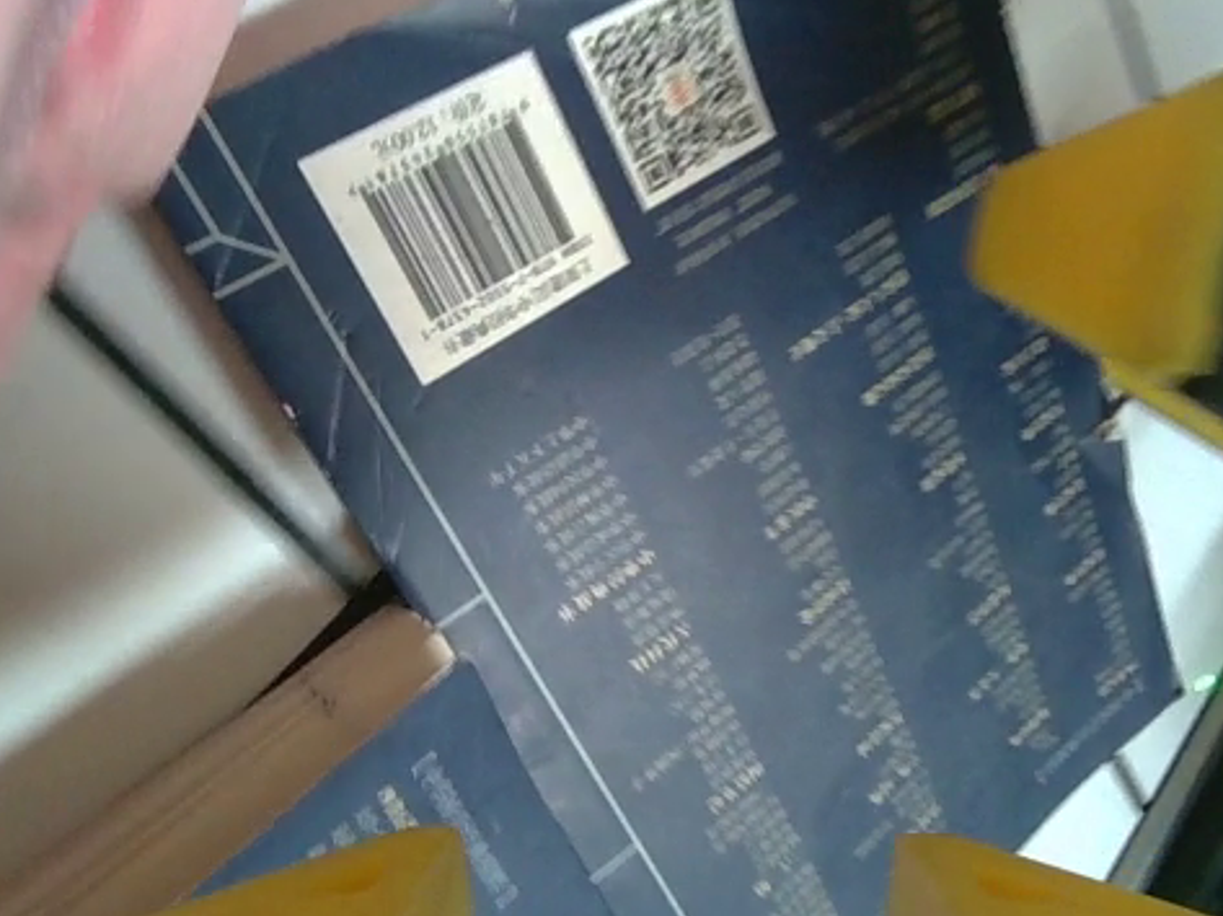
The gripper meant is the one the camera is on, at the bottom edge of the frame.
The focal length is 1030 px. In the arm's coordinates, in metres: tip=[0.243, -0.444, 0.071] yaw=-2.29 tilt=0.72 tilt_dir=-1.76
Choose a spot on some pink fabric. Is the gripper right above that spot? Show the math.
Pink fabric: at (32, 24)
Going straight down, the gripper lands at: (425, 721)
Error right in the image ≈ -0.040 m
Error up in the image ≈ 0.082 m
Image right, in the arm's axes = (cos(yaw), sin(yaw)) = (cos(-2.29), sin(-2.29)) = (-0.659, -0.752)
Image up, in the arm's axes = (-sin(yaw), cos(yaw)) = (0.752, -0.659)
Move = error right × image right + error up × image up = -0.040 × (-0.659, -0.752) + 0.082 × (0.752, -0.659) = (0.088, -0.024) m
Target = tip + move = (0.243, -0.444) + (0.088, -0.024) = (0.331, -0.468) m
Length of the move = √(0.088² + (-0.024)²) = 0.091 m
Lined up (within 0.02 m)? 0.091 ≥ 0.02, so no
